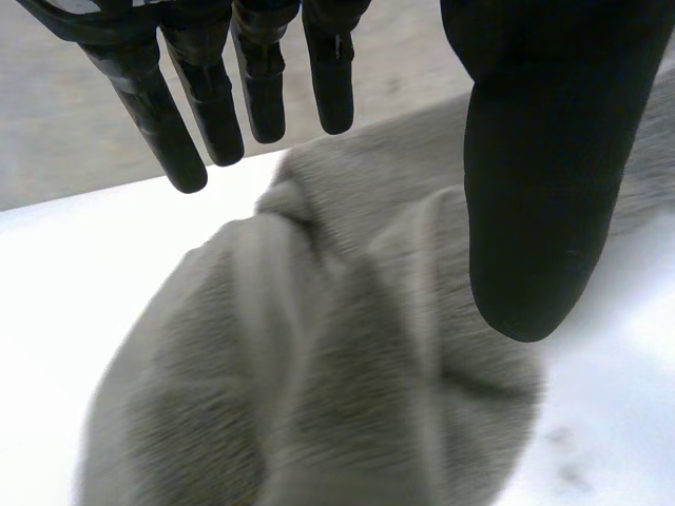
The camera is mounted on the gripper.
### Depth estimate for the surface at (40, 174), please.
Estimated at 641 mm.

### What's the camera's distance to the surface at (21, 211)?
The surface at (21, 211) sits about 616 mm away.

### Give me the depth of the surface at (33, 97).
Approximately 601 mm.

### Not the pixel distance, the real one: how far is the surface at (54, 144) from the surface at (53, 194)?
About 79 mm.

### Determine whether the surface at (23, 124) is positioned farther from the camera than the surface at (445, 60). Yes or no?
No.

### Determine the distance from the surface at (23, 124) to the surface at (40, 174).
~74 mm

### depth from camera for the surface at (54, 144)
Looks like 632 mm.

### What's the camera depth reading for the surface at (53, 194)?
Its depth is about 657 mm.

